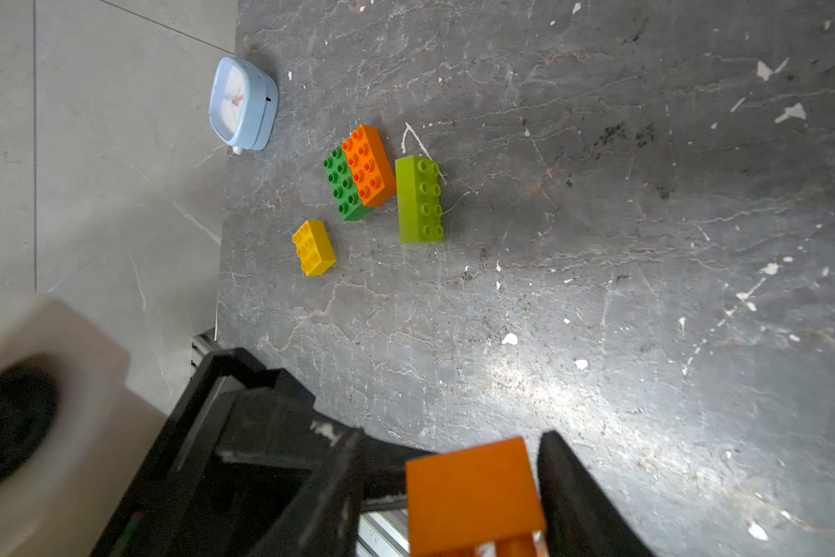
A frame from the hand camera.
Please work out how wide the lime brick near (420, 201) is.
roughly 0.035 meters

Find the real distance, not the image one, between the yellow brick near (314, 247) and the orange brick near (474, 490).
roughly 0.323 meters

